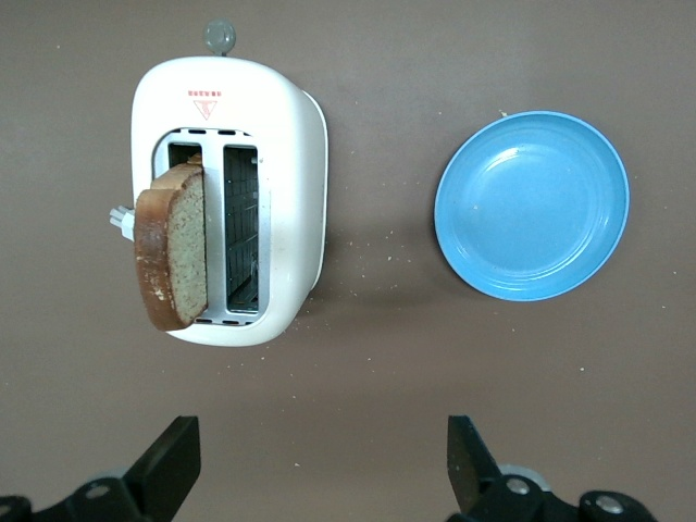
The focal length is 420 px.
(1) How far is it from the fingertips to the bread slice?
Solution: about 6.4 in
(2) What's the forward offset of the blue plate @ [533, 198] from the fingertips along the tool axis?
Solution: about 11.8 in
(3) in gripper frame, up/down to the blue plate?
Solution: up by 4.3 in
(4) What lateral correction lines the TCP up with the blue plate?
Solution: right by 8.1 in
